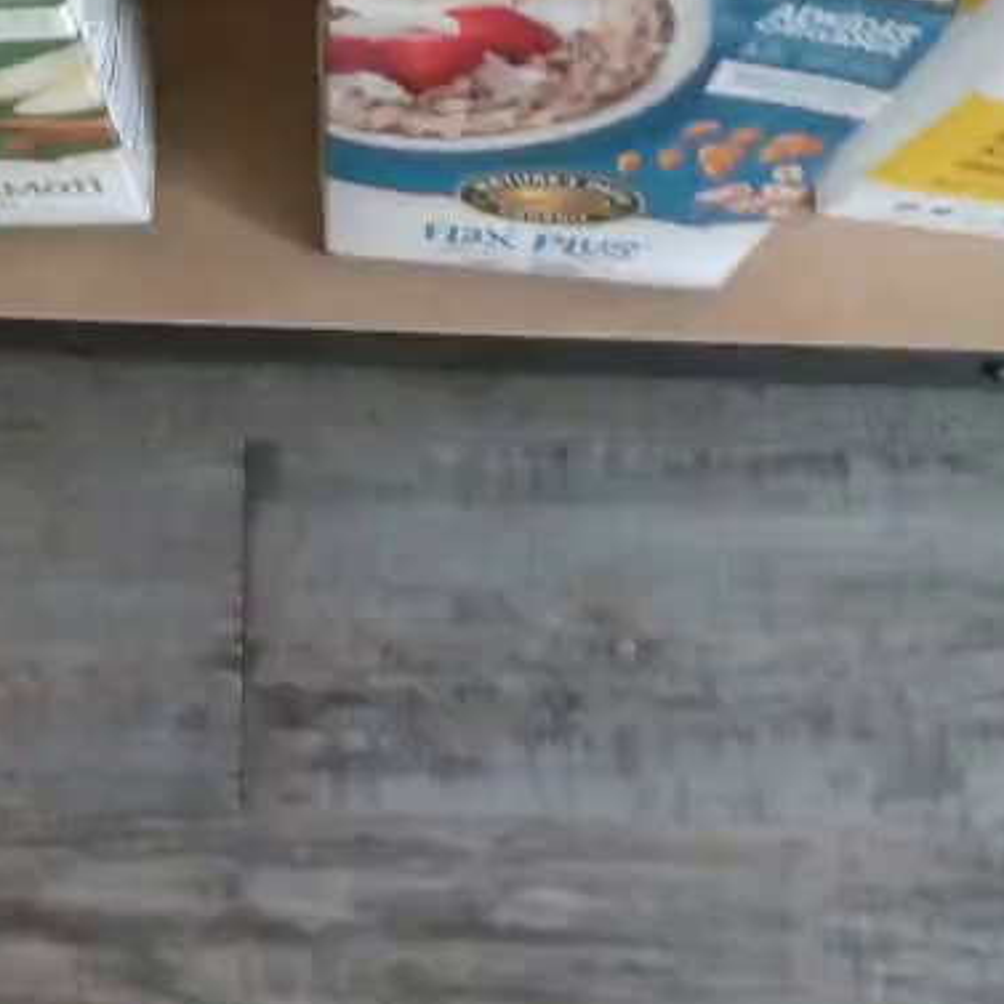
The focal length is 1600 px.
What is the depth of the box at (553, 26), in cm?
32.3
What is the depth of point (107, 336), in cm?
54.5
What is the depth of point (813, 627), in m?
0.58
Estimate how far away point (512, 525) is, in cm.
58.3
